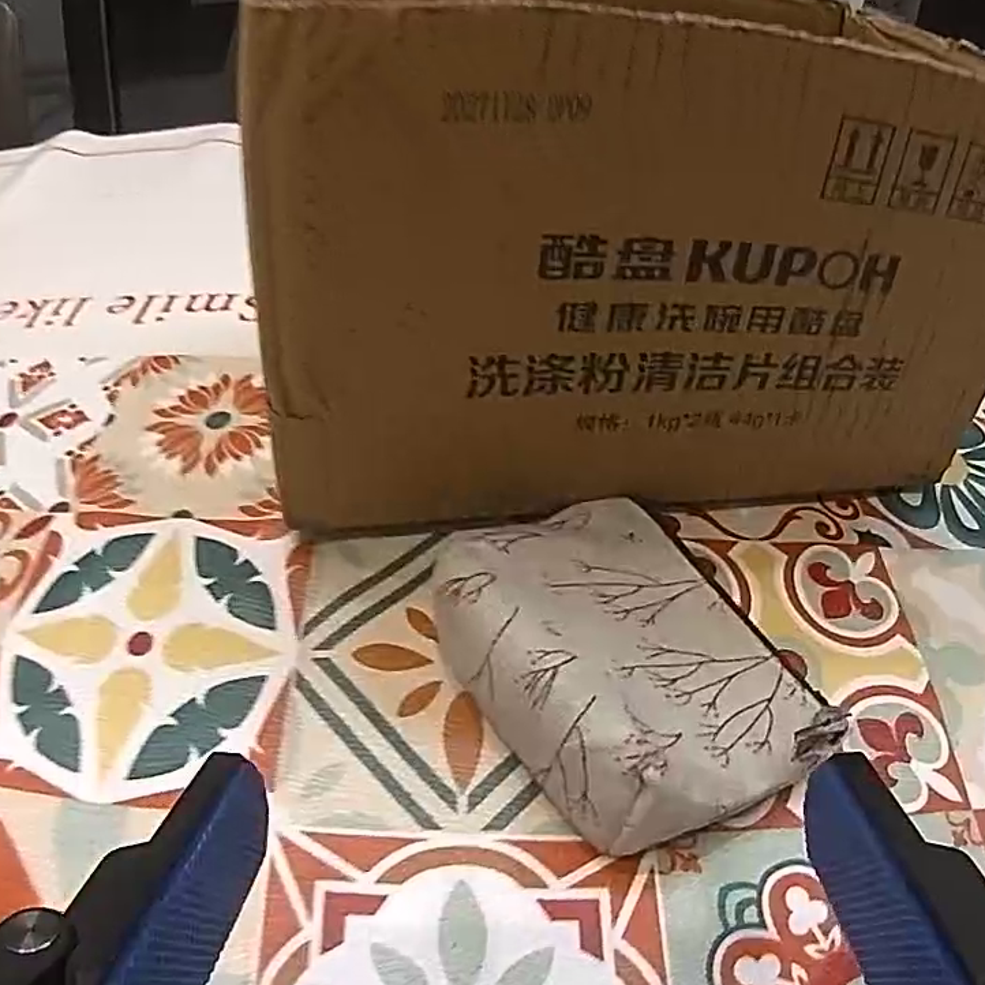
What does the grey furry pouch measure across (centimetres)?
Maybe 9.7 centimeters.
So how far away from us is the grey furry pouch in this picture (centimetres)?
Around 19.5 centimeters.
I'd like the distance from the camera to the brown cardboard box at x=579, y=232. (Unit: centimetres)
I'd say 18.7 centimeters.
